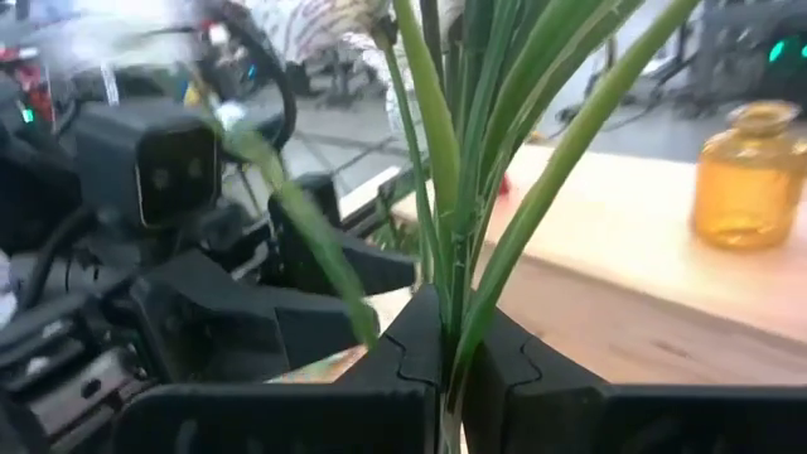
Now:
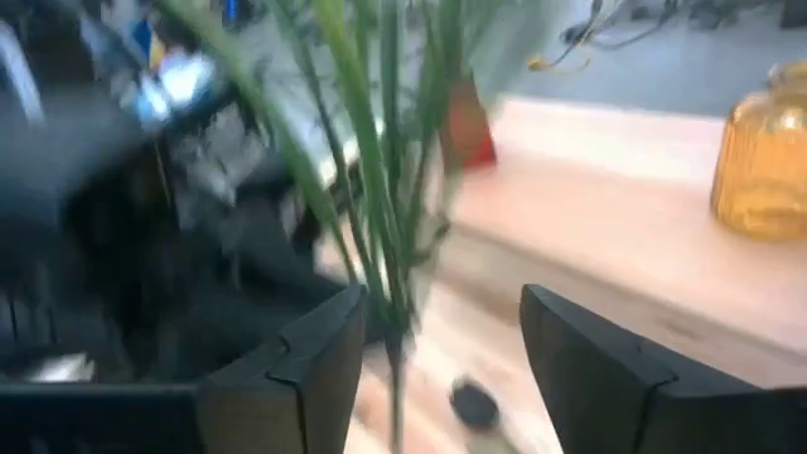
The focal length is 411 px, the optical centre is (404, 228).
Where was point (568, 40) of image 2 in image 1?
[563, 119]
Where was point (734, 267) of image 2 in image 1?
[714, 272]
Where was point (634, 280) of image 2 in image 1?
[631, 281]
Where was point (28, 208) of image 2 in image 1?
moved
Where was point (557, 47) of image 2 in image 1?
[553, 124]
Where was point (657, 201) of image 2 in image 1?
[649, 223]
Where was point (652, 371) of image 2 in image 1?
on the gripper
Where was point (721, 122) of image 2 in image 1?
[701, 168]
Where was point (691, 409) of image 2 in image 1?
on the gripper
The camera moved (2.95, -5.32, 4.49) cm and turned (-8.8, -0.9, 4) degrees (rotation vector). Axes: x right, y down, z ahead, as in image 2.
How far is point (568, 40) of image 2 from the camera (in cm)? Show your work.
In image 1: (563, 119)
Lens distortion: small
Corrected for the turn = (563, 119) rotated by (8.8, 0.9, -4) degrees = (569, 35)
Disparity in y = 35 - 40 = -5 px, too small to triangulate
Estimated depth ≈ 262.6 cm
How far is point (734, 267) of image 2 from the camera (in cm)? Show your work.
In image 1: (714, 272)
Lens distortion: small
Corrected for the turn = (714, 272) rotated by (8.8, 0.9, -4) degrees = (724, 187)
Disparity in y = 187 - 267 = -80 px
Pixels from centre = 187 - 228 = -41 px
Depth = (focal length · move down - pixels from centre · move ahead) / disparity = (411 · (-5.32) - (-41) · 4.49) / (-80) = (-2186.52 - (-184.09)) / (-80) = -2002.43 / (-80) = 25.0 cm
